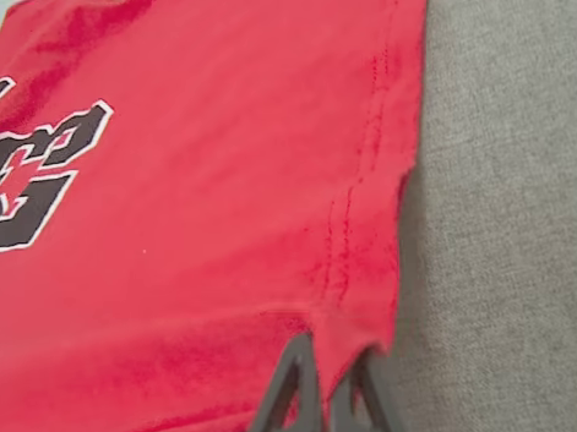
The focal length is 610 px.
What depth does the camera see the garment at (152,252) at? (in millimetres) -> 201 millimeters
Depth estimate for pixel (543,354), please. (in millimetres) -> 139 millimeters
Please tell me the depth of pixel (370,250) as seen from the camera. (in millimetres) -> 163 millimeters
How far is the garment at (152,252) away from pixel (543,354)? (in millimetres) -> 125 millimeters
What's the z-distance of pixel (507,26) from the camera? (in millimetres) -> 206 millimeters
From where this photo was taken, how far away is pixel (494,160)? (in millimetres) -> 175 millimeters
